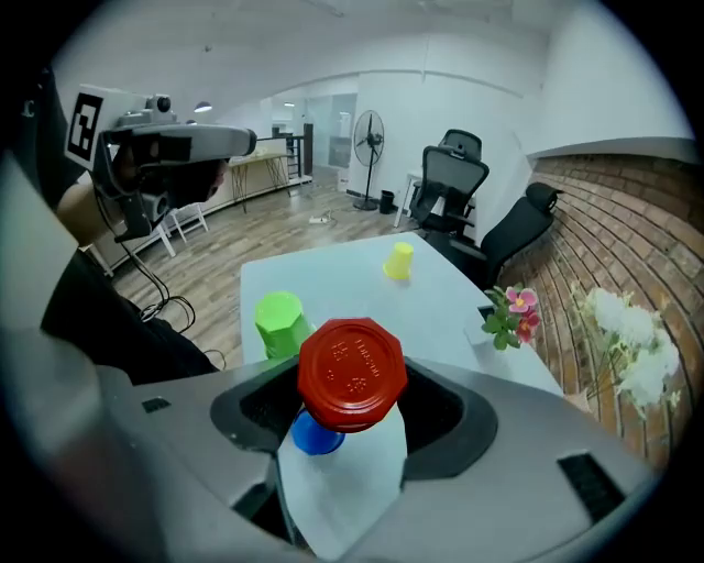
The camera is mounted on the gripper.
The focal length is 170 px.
Give me the range from the camera to the surface at (x=383, y=429). Give it in m. Format: JSON
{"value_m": 0.19}
Give the depth of the surface at (x=270, y=185) relative to the camera. Give it in m. Format: JSON
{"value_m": 2.66}
Looking at this photo, would you say the surface at (x=292, y=165) is nearer to the camera than the surface at (x=367, y=181)? Format: JSON
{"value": false}
Of the two, the surface at (x=418, y=366) and the surface at (x=241, y=311), which one is farther back? Format: JSON
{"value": "surface at (x=241, y=311)"}
I need to know if the surface at (x=229, y=233) is closer than 1.1 metres to the camera. Format: JSON
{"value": false}
How long would a straight line from the surface at (x=367, y=181) to the surface at (x=270, y=185) be (m)? Format: JSON
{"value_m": 1.80}
